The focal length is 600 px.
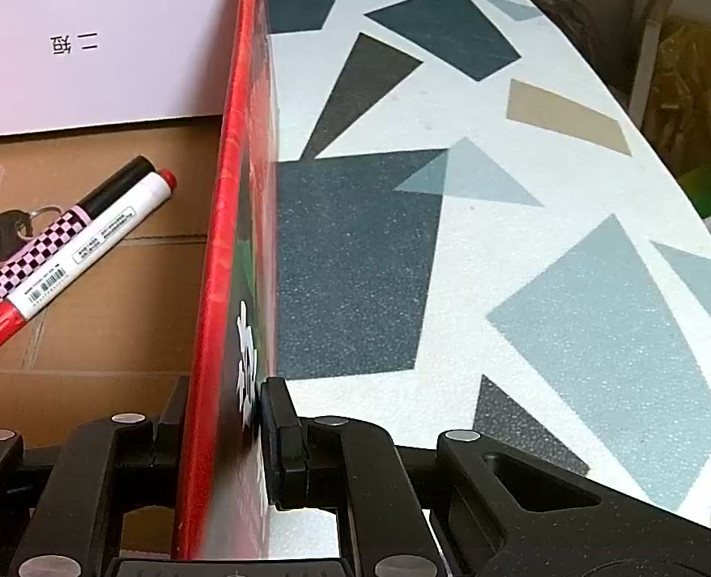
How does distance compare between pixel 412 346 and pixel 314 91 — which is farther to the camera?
pixel 314 91

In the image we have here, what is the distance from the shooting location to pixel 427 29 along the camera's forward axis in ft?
1.440

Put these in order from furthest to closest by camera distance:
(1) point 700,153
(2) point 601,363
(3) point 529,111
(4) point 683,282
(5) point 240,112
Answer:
1. (1) point 700,153
2. (3) point 529,111
3. (4) point 683,282
4. (2) point 601,363
5. (5) point 240,112

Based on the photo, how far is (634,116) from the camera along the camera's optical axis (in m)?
0.821

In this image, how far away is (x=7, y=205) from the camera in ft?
0.975

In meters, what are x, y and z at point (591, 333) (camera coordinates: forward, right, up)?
(0.269, 0.112, -0.022)

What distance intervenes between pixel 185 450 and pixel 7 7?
11.98 inches

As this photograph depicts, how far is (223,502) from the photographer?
0.332 ft

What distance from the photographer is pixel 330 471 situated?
0.092 m

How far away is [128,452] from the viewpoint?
3.40 inches

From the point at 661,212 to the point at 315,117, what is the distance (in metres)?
0.218

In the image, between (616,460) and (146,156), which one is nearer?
(616,460)

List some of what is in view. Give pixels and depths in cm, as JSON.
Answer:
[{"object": "checkered pen", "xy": [48, 243], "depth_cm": 26.3}, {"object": "patterned table", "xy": [461, 210], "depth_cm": 31.5}, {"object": "red strawberry box", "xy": [234, 205], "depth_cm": 12.4}]

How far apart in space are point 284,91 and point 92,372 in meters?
0.226

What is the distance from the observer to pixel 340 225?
306mm

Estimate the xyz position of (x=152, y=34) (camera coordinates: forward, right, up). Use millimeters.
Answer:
(297, -107, 139)

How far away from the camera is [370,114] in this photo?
365 mm

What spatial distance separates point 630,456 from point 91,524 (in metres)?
0.228
